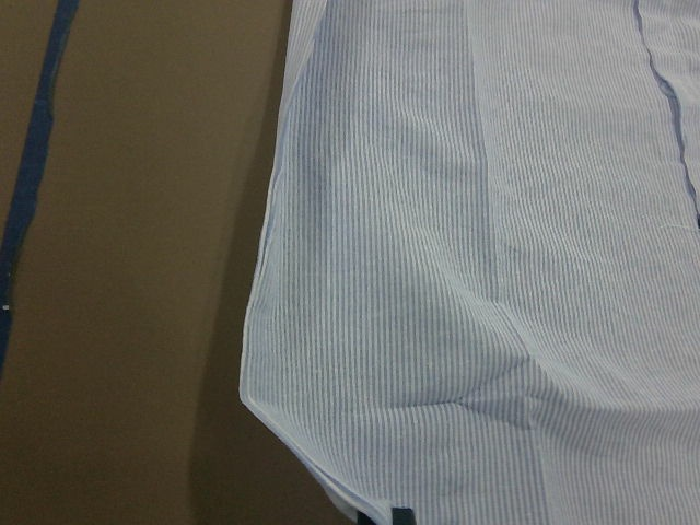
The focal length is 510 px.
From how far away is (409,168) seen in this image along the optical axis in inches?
10.39

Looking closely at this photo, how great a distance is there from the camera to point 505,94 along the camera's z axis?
29.3 centimetres

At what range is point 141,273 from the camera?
21.6 centimetres

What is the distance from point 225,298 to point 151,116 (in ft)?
0.319

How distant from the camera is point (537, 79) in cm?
30.3

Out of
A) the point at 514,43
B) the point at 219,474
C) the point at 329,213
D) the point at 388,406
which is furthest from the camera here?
the point at 514,43

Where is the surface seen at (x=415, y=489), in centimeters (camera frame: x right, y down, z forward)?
(2.6, 9.1, 20.6)

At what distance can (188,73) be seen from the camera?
25.5 centimetres

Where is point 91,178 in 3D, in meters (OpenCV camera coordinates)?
(-0.115, -0.039, 0.226)

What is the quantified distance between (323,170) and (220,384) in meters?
0.111

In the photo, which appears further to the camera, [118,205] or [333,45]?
[333,45]

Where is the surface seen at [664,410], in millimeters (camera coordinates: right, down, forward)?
(150, 69, 242)

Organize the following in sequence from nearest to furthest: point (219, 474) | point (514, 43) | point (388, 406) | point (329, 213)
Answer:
point (219, 474) < point (388, 406) < point (329, 213) < point (514, 43)

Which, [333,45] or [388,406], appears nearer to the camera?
[388,406]

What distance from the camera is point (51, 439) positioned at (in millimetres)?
188

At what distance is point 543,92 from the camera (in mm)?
300

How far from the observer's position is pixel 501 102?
0.951ft

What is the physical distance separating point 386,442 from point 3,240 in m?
0.179

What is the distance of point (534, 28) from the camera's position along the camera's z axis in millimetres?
315

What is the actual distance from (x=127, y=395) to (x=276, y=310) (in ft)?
0.220

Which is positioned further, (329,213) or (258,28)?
(258,28)

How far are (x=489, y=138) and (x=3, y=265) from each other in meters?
0.239

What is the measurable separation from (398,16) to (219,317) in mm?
203
